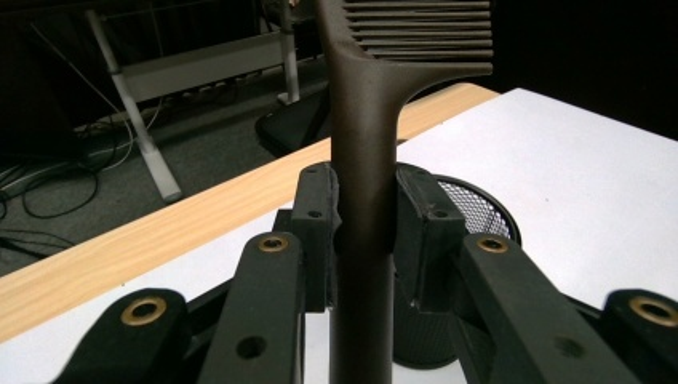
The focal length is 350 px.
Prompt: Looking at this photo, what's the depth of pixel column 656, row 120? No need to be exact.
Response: 34 inches

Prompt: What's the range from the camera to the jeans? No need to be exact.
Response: I don't see the jeans anywhere in the frame.

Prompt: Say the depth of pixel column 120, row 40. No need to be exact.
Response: 59 inches

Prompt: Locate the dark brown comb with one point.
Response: column 363, row 144

